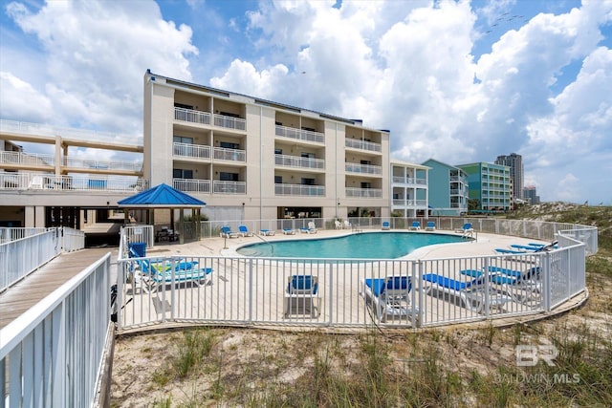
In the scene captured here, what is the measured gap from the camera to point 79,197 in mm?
17625

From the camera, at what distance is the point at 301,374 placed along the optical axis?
12.1 feet

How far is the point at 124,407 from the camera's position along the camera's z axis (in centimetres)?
311

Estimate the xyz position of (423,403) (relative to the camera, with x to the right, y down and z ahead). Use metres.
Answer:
(1.31, 2.23, 3.04)

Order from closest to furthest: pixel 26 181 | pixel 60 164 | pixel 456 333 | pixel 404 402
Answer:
pixel 404 402
pixel 456 333
pixel 26 181
pixel 60 164

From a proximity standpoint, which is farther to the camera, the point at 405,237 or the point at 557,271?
the point at 405,237

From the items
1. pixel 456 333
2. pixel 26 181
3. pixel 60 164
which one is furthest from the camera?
pixel 60 164

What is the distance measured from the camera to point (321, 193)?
2814 cm

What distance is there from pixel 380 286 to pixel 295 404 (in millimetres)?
3112

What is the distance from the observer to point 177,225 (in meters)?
19.2

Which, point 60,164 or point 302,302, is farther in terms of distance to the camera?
point 60,164

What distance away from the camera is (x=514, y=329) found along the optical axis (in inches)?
196

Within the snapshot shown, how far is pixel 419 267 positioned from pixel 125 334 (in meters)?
5.37

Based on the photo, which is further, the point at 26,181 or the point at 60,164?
the point at 60,164

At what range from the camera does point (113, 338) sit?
452cm

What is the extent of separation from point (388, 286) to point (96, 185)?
2047cm

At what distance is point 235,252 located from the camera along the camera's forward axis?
1369 centimetres

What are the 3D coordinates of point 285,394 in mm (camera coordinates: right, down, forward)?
(-243, 2248, 3219)

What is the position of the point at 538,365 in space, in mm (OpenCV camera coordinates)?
(3221, 2236, 3770)

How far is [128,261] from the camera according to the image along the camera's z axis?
5.18m

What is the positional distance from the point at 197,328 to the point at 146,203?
12438 millimetres

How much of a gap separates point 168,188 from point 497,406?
57.0 feet

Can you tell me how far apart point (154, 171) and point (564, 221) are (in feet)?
124
